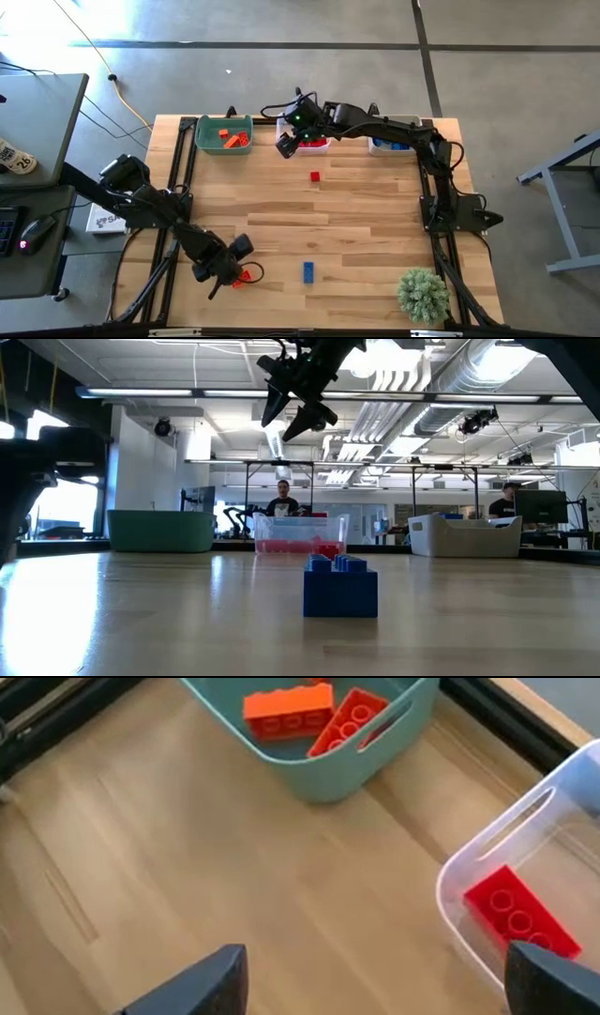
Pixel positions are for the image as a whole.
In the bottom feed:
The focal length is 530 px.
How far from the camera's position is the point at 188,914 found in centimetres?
36.2

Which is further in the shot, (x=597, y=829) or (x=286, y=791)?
(x=286, y=791)

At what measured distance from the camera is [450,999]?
304mm

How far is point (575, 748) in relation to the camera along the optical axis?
1.091 feet

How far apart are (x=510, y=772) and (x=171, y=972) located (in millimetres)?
263

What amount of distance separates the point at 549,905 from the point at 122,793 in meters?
0.315

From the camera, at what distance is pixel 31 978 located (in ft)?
1.209

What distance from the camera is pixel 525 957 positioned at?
3.70 inches

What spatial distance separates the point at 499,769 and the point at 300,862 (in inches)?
5.90

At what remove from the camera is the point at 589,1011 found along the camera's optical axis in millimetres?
73

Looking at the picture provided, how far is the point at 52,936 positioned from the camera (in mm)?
378

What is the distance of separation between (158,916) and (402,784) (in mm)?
192

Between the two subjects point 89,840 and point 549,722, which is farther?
point 89,840

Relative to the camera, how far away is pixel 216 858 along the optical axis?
1.227 ft

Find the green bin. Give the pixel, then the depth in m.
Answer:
[348, 771], 0.335 m

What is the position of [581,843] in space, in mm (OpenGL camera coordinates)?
(178, 1, -321)

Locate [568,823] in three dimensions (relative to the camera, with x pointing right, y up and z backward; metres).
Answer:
(0.173, 0.015, -0.328)

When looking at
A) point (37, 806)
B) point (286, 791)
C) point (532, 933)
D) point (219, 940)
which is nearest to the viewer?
point (532, 933)
